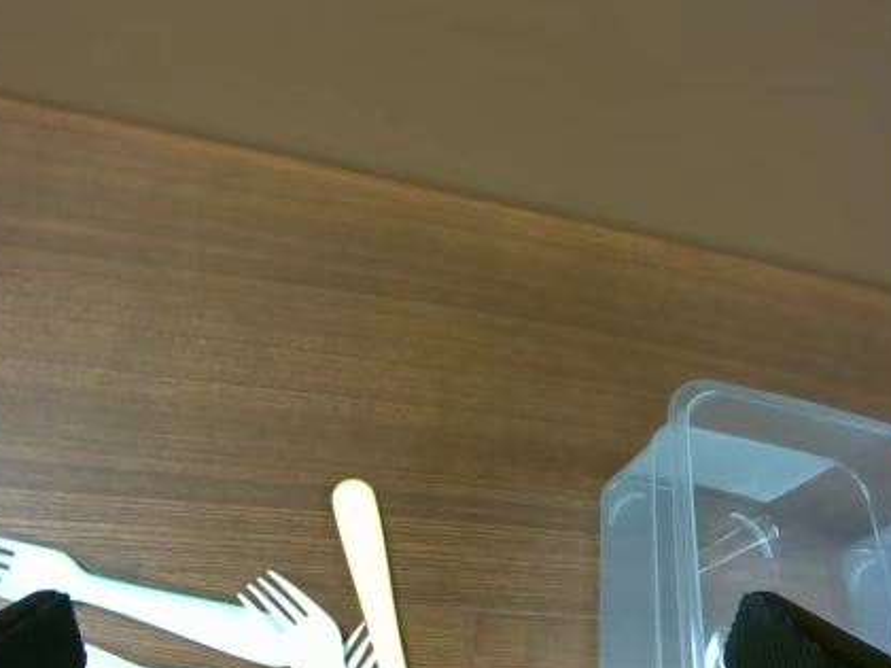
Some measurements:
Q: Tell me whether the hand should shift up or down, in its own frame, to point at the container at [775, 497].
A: Down
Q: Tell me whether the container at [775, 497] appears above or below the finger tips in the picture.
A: Above
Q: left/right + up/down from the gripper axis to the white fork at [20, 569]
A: 174 mm to the left and 138 mm down
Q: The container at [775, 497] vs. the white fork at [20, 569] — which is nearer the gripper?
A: The white fork
